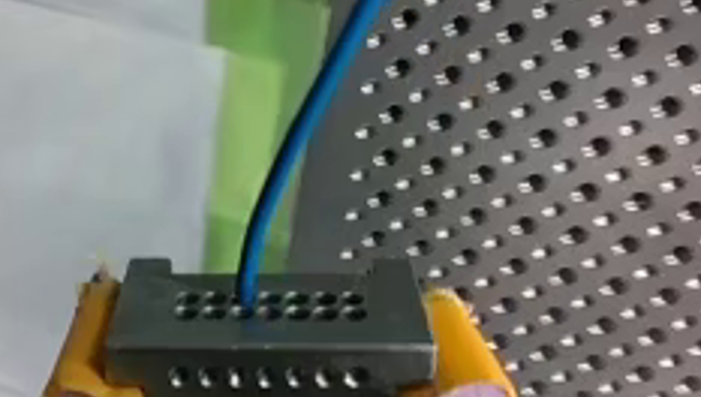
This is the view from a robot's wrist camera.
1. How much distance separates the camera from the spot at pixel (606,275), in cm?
The camera is 38.9 centimeters from the spot at pixel (606,275).
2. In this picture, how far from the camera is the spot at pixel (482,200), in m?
Roughly 0.385 meters.
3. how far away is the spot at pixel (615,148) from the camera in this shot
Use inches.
It's roughly 14.3 inches from the lens.
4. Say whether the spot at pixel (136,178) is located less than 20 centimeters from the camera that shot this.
Nope
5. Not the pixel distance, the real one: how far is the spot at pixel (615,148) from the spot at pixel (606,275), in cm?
Straight line: 5.7 centimeters.
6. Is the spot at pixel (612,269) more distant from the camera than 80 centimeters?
Nope
